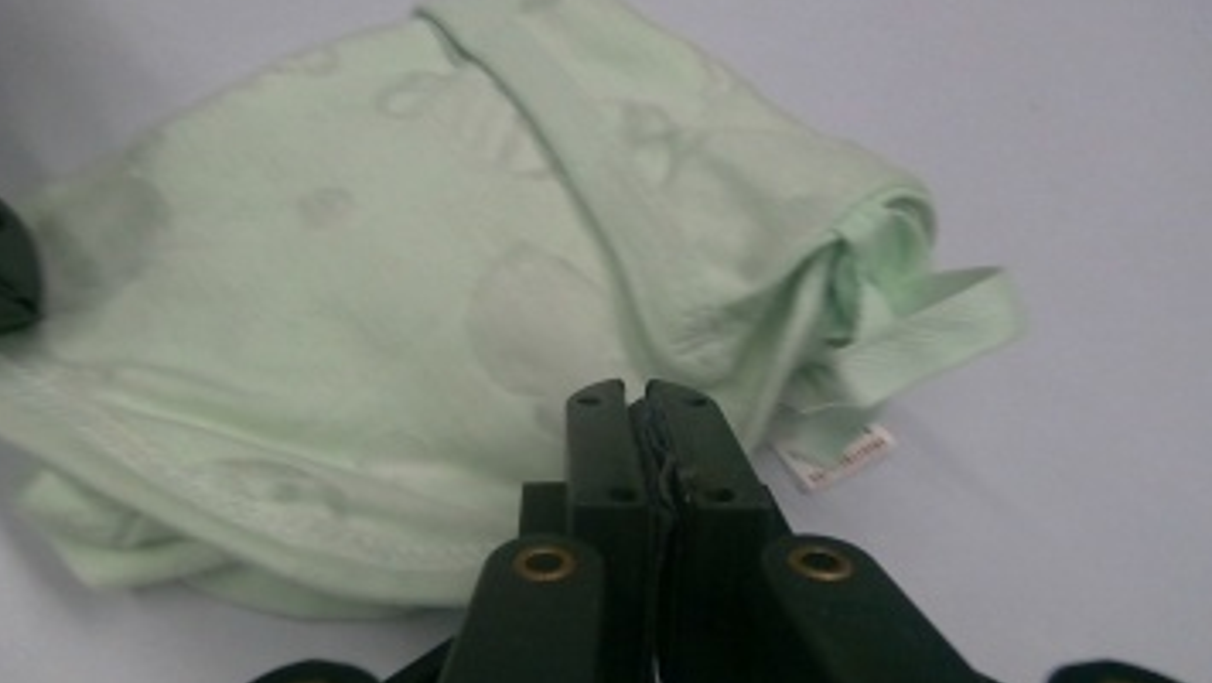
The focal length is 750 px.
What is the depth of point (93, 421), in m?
0.08
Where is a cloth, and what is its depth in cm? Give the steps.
Location: (414, 295)
Endpoints: (27, 483), (843, 143)
Size in the image = √((843 − 27)² + (483 − 143)²) = 884 px
Physical size ≈ 10.6 cm
Depth = focal length × physical size / size in the image = 750 × 10.6 / 884 = 9.0 cm
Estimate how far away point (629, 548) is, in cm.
7.1
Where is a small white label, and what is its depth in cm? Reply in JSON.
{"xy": [838, 452], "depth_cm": 12.5}
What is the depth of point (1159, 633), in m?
0.12
